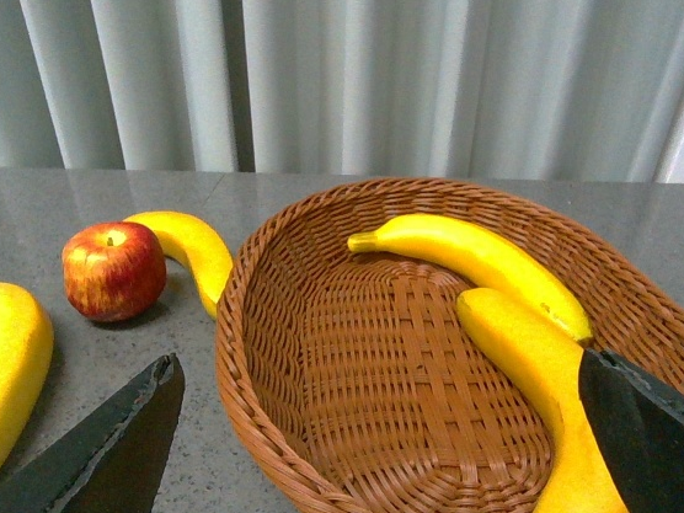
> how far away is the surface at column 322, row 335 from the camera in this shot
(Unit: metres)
Roughly 0.336 m from the viewpoint.
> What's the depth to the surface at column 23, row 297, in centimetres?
Approximately 32.2 cm.
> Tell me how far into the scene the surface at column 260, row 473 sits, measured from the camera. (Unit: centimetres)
I'd say 25.3 cm.
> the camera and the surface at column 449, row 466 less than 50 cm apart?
Yep
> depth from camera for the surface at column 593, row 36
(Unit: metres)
Estimated at 0.569 m.
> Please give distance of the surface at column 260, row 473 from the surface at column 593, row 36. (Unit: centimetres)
approx 58.8 cm
